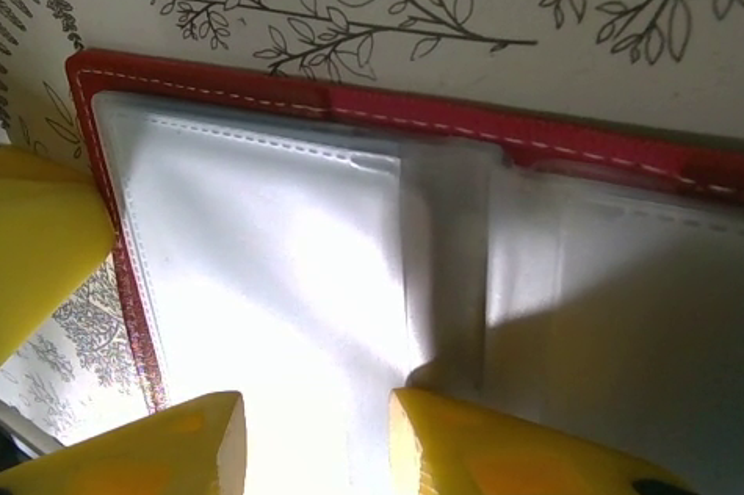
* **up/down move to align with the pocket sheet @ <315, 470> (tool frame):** down: 35 millimetres
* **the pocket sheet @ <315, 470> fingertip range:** 41 millimetres
